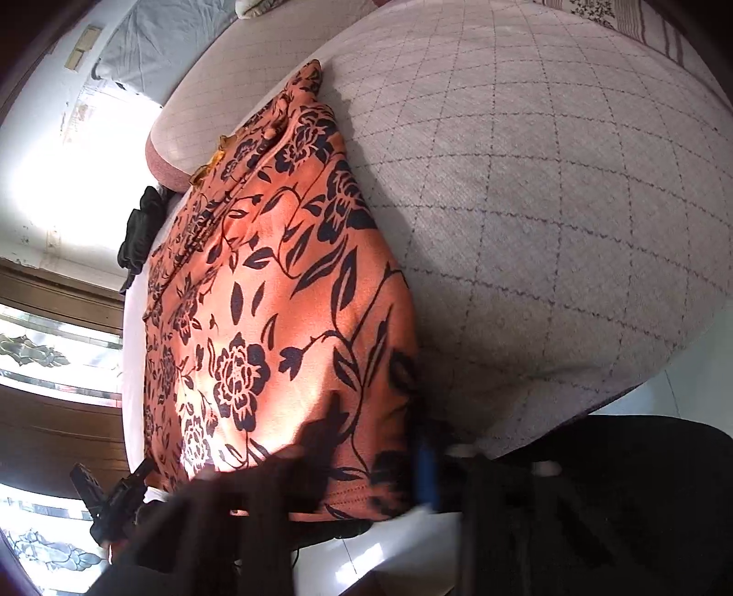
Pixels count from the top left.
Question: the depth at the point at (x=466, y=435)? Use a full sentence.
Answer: Along the camera's viewing axis, the point at (x=466, y=435) is 10.5 cm out.

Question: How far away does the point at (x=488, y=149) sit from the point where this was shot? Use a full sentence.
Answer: The distance from the camera to the point at (x=488, y=149) comes out to 11.4 cm.

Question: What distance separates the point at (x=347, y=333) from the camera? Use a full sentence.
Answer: The distance between the lens and the point at (x=347, y=333) is 12.8 cm.

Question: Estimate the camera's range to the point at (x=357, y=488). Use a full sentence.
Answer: From the lens, the point at (x=357, y=488) is about 10.3 cm away.

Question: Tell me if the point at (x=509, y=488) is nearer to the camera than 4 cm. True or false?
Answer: False.

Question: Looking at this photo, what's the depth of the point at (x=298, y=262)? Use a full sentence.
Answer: The point at (x=298, y=262) sits 16.3 cm from the camera.

